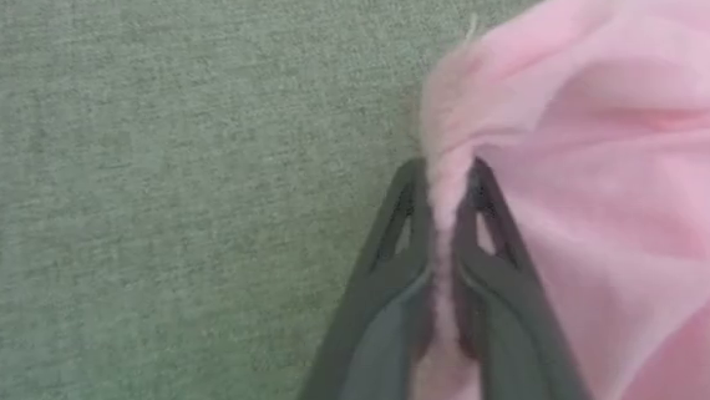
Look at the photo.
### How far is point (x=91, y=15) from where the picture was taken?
~0.135 metres.

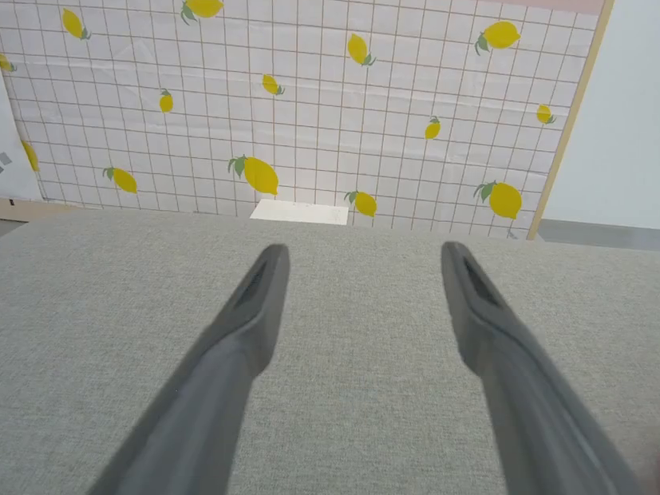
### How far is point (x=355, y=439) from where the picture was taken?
~0.218 metres.

